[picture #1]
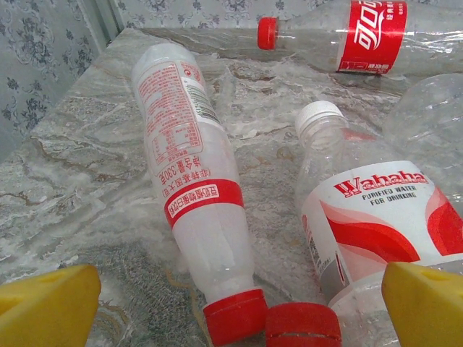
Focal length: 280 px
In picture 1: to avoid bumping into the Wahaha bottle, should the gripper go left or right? Left
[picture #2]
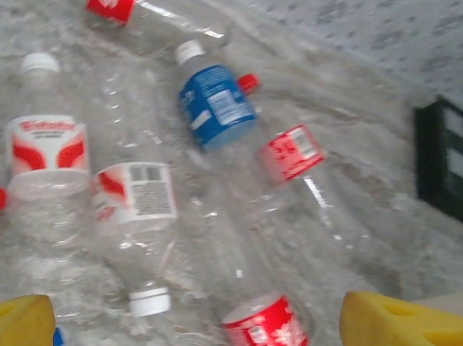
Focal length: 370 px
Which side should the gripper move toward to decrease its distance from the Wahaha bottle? Left
